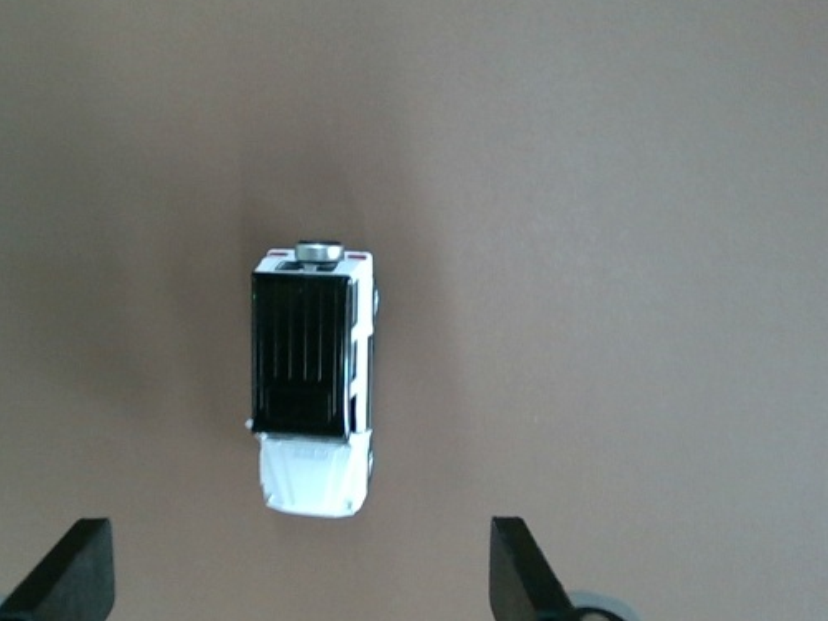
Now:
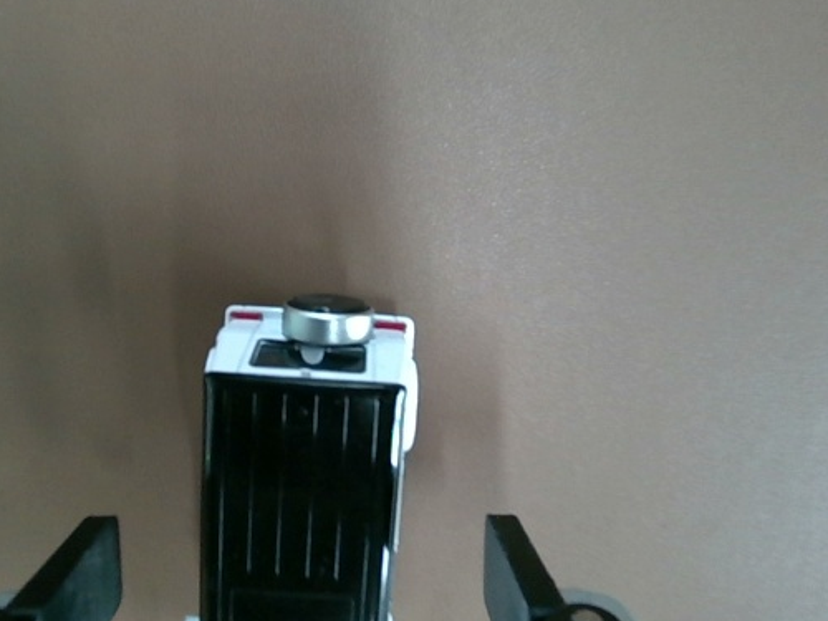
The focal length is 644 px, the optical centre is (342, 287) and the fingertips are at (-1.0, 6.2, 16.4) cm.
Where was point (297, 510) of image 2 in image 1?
[298, 342]
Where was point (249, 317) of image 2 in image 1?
[280, 254]
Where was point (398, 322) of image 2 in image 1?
[362, 255]
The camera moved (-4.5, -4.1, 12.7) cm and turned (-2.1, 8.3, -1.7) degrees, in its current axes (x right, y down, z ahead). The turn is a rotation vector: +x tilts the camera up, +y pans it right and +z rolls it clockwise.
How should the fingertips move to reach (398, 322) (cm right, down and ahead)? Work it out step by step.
Match in image 1: (362, 255)
Lens distortion: small
With the camera's turn undone = (362, 255) rotated by (2.1, -8.3, 1.7) degrees = (270, 230)
Parallax in x = 270 - 398 = -128 px
Pixels from centre = 270 - 342 = -72 px
Depth = (focal length · move right - pixels from centre · move ahead) / parallax = (644 · (-4.5) - (-72) · 12.7) / (-128) = (-2898 - (-914.4)) / (-128) = -1983.6 / (-128) = 15.5 cm
Right of the camera = (x - centre x) · depth / focal length = (398 - 342) · 15.5 / 644 = 1.3 cm
Down from the camera = (y - centre y) · depth / focal length = (322 - 287) · 15.5 / 644 = 0.8 cm
From the fingertips = (right, down, depth) - fingertips = (1.3, 0.8, 15.5) - (-1.0, 6.2, 16.4) = (2.3, -5.4, -0.9) cm
Between the fingers? no
